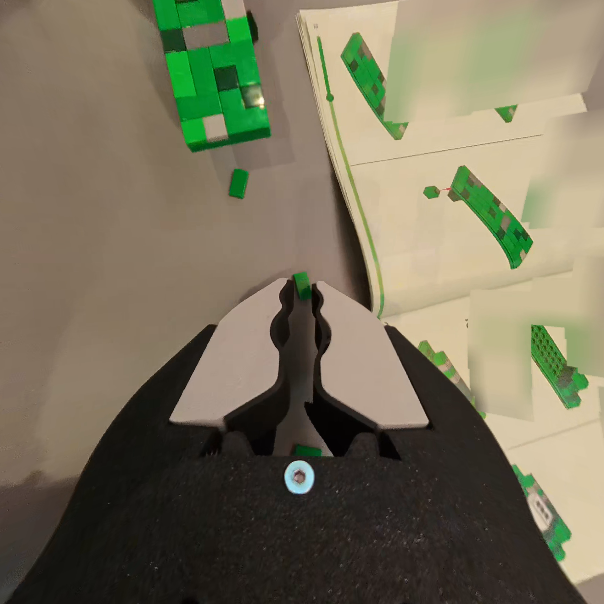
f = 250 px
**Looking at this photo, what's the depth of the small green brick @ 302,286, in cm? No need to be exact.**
15 cm

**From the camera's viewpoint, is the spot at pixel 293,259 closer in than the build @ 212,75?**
no

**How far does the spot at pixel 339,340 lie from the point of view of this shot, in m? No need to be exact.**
0.09 m

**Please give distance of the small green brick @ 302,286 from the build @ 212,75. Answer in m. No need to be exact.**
0.10 m

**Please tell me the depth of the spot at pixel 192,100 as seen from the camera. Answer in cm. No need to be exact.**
9 cm

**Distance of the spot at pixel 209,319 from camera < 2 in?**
no

